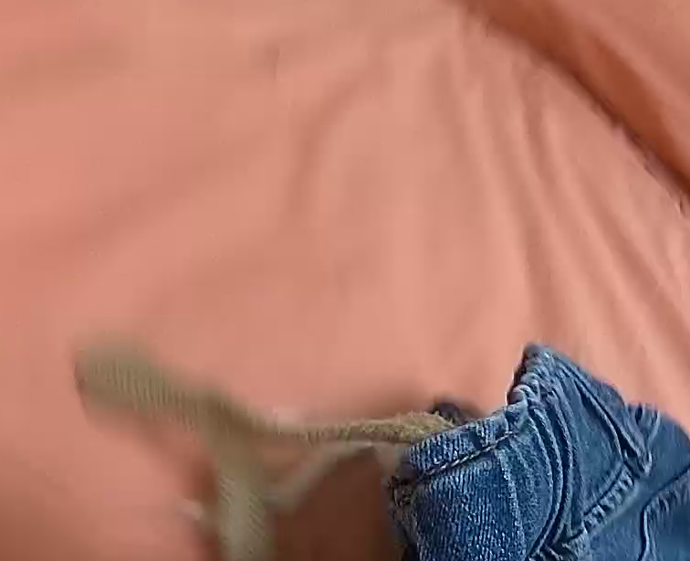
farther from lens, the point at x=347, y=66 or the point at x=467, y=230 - the point at x=347, y=66
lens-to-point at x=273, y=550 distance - 21.7 cm
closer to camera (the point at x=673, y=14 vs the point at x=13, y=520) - the point at x=13, y=520
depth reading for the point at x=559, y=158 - 52.1 cm
